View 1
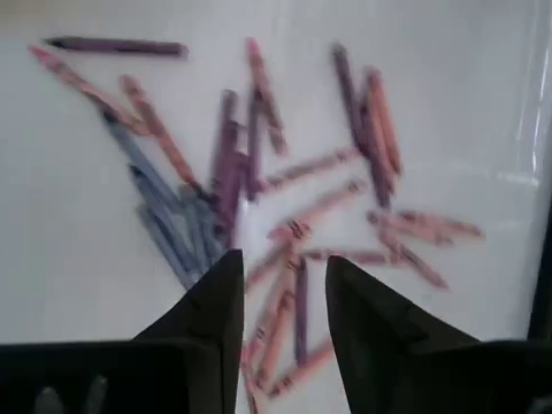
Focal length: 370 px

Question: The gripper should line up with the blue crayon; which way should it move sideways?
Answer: Left

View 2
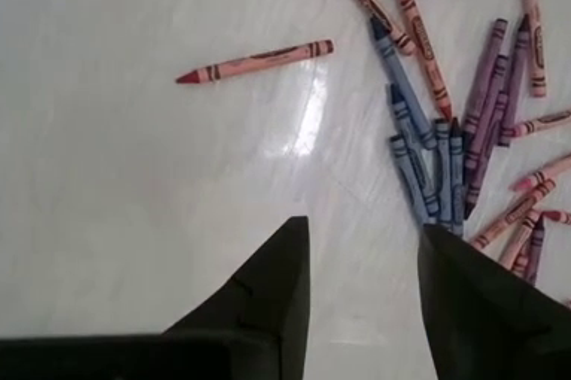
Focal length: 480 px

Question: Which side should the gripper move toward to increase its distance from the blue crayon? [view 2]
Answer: Left

